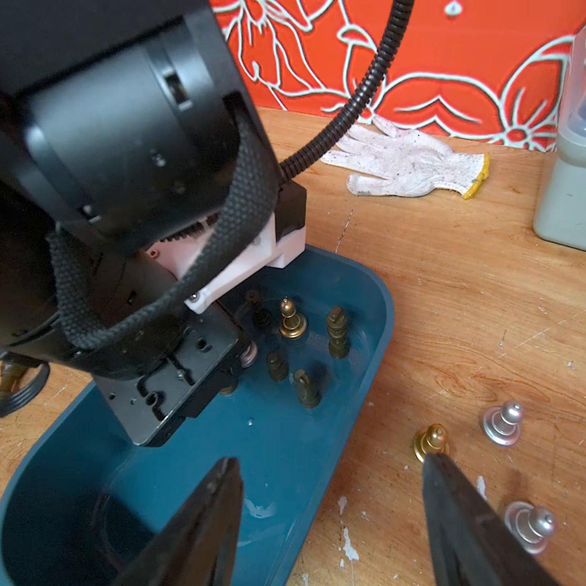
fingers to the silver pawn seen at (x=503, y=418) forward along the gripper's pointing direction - 9.4 cm
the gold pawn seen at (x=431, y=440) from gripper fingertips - 13.2 cm
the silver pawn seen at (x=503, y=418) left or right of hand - Right
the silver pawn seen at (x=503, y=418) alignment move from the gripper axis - Right 11.1 cm, down 8.0 cm
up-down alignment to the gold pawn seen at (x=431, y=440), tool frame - Down 8.5 cm
